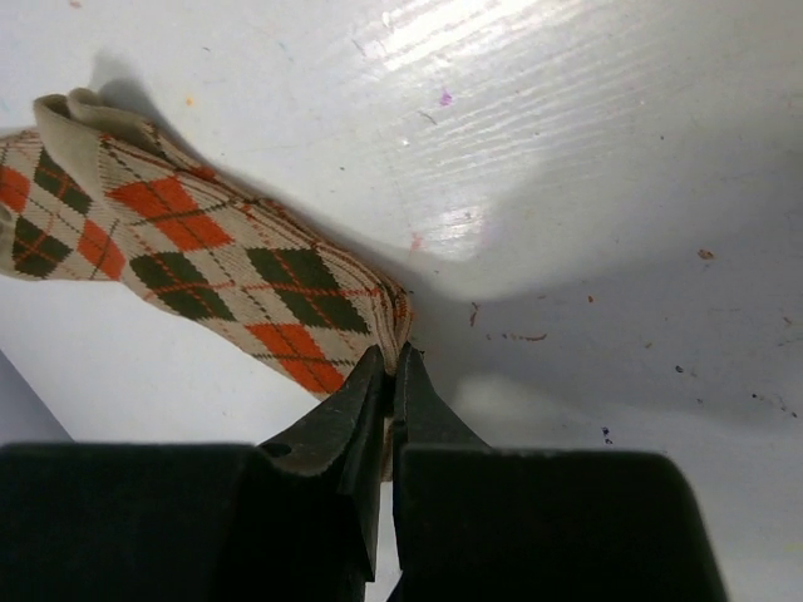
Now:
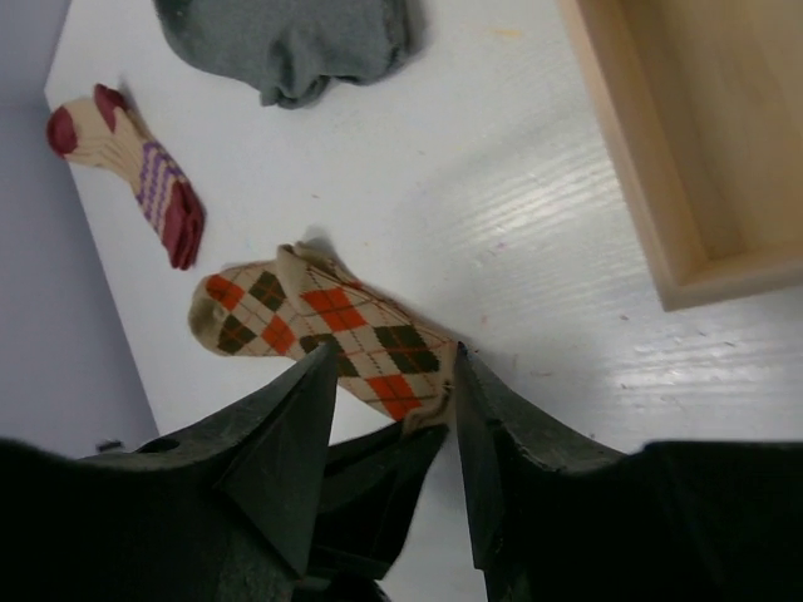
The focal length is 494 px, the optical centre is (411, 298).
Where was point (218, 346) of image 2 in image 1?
[17, 268]
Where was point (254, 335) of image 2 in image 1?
[67, 249]
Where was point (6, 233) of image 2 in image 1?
out of view
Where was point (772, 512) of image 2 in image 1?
on the gripper
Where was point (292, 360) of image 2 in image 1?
[131, 291]
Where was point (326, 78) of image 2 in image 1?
out of view
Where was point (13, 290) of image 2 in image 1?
out of view
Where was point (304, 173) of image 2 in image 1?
out of view
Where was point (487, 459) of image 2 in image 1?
on the gripper
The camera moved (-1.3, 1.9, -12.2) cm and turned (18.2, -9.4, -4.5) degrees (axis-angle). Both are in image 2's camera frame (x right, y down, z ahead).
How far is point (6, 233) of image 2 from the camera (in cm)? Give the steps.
In image 1: out of view, so can't triangulate
Estimated depth: about 65.4 cm
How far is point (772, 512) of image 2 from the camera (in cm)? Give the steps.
In image 1: it moves with the camera, so can't triangulate
Estimated depth: about 3.1 cm
